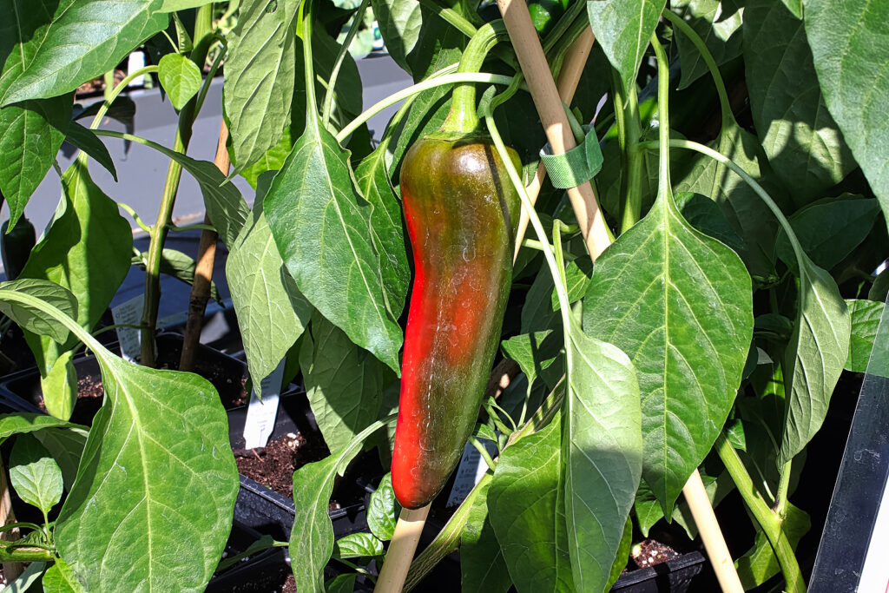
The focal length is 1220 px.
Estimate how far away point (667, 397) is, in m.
0.446
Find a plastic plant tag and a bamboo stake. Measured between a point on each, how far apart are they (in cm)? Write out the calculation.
Plastic plant tag: at (263, 410), depth ≈ 80.0 cm
Bamboo stake: at (204, 270), depth ≈ 76.7 cm
Difference in the image plane ≈ 9.6 cm
Depth difference = 80.0 - 76.7 = 3.3 cm
Straight-line distance = sqrt(difference in the image plane^2 + depth difference^2) = sqrt(9.6^2 + 3.3^2) = 10.2 cm
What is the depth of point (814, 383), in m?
0.471
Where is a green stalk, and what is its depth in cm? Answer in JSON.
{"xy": [172, 196], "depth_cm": 74.2}
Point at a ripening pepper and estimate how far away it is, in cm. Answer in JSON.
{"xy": [452, 293], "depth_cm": 46.3}
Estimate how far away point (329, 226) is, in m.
0.461
